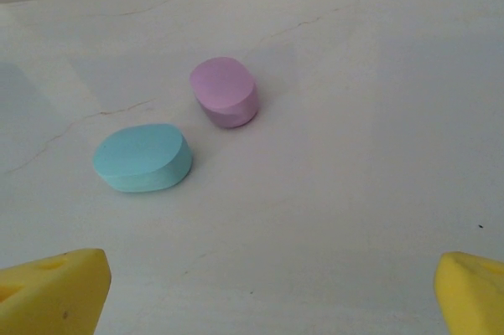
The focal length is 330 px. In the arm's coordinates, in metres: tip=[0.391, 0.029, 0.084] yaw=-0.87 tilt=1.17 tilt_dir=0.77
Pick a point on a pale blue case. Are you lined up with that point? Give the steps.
Pale blue case: pixel (142, 157)
Going straight down, the gripper lands at: (295, 324)
Error right in the image: about -0.085 m
Error up in the image: about 0.086 m
Image right, in the arm's axes = (cos(yaw), sin(yaw)) = (cos(-0.87), sin(-0.87)) = (0.645, -0.764)
Image up, in the arm's axes = (-sin(yaw), cos(yaw)) = (0.764, 0.645)
Move = error right * image right + error up * image up = -0.085 * (0.645, -0.764) + 0.086 * (0.764, 0.645) = (0.011, 0.120) m
Target = tip + move = (0.391, 0.029) + (0.011, 0.120) = (0.402, 0.149) m
Distance to move = sqrt(0.011^2 + 0.120^2) = 0.121 m
Lined up (within 0.02 m)? 0.121 >= 0.02, so no
